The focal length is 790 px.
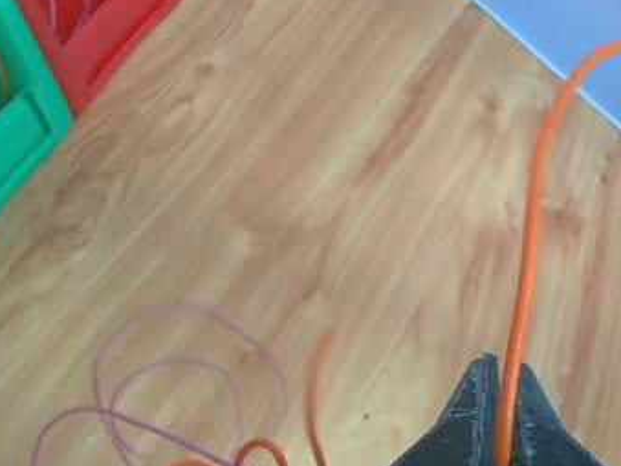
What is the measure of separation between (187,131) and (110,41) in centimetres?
6.3

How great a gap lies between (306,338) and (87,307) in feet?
0.35

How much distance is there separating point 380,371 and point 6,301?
0.600 feet

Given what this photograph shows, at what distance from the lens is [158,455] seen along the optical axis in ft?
1.21

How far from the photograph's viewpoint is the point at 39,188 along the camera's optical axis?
415mm

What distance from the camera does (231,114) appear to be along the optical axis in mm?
492

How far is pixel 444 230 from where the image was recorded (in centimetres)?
52.4

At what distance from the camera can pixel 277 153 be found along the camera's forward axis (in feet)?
1.62

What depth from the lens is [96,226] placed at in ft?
1.37

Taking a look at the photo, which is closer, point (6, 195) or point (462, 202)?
point (6, 195)

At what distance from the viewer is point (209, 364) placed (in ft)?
1.32

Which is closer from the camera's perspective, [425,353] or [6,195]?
[6,195]

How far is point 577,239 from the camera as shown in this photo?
1.919 ft

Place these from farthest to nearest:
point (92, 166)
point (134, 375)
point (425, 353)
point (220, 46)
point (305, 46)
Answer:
point (305, 46) > point (220, 46) > point (425, 353) > point (92, 166) > point (134, 375)

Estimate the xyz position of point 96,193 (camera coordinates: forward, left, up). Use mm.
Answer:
(426, 101, 18)

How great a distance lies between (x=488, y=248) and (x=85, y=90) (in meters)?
0.27

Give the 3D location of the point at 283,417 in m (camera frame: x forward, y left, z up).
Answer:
(0.403, 0.012, -0.092)
